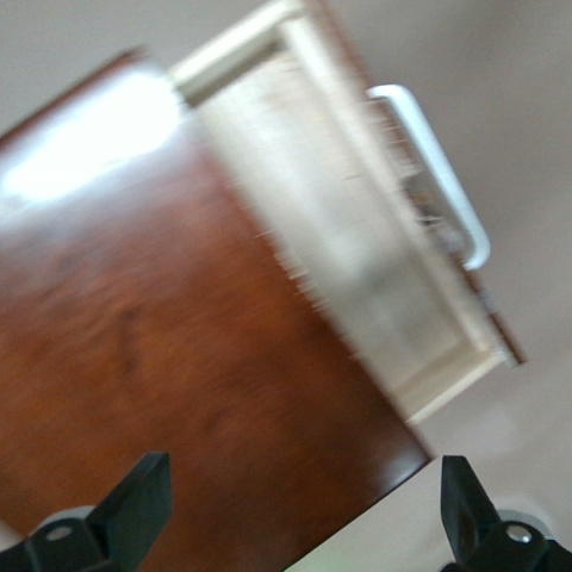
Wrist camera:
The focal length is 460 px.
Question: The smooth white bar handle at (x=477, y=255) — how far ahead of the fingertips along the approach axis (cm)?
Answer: 23.1

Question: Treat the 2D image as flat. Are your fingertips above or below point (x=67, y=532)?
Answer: above

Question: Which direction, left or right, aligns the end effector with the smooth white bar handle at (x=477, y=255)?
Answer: right

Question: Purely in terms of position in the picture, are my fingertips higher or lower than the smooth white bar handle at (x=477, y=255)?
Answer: lower

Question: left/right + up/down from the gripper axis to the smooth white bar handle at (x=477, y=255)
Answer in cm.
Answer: right 12.9 / up 7.2

